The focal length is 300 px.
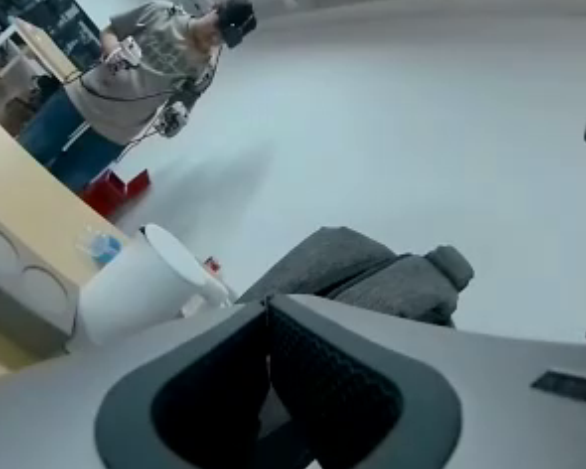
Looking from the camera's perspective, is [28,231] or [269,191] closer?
[28,231]

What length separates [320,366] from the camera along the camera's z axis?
0.292 ft

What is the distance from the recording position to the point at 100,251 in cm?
62.9

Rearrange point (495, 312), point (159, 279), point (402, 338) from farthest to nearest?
point (495, 312) → point (159, 279) → point (402, 338)

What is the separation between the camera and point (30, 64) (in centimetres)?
194.6

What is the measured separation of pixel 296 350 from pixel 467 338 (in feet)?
0.163

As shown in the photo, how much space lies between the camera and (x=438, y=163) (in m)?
0.882

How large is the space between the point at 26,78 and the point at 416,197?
133.60 inches

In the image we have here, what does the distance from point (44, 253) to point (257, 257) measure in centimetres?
65.2

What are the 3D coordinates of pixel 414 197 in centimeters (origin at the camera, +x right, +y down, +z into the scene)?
(36.1, -9.7, 87.1)

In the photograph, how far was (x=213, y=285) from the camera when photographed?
1.689 ft

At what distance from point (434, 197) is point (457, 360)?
0.863m

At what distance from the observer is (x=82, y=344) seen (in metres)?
0.389

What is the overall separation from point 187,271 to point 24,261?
0.774ft

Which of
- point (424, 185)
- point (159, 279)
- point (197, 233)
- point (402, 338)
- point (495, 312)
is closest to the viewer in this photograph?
point (402, 338)

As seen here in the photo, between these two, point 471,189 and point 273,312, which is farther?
point 471,189

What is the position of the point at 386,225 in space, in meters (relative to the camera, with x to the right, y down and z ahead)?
(0.270, -0.019, 0.874)

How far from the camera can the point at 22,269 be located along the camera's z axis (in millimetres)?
327

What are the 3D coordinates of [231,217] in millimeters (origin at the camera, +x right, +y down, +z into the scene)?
(-243, -62, 1183)

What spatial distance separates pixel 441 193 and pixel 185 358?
2.930 ft

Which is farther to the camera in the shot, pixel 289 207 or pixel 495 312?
pixel 289 207

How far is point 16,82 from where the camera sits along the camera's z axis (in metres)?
1.939

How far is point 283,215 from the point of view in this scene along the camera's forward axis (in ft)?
3.521
